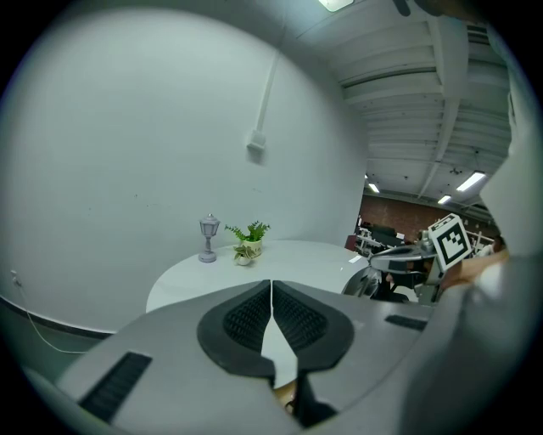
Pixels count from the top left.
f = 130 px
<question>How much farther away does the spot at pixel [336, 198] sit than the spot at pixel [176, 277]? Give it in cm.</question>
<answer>97.4cm</answer>
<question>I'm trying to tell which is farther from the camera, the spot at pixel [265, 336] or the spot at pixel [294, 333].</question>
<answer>the spot at pixel [265, 336]</answer>
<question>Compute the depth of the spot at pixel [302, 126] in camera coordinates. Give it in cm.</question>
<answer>82.6cm</answer>
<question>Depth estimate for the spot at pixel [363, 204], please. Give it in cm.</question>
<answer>502.6cm</answer>
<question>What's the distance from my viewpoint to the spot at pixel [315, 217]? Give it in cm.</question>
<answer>114.2cm</answer>
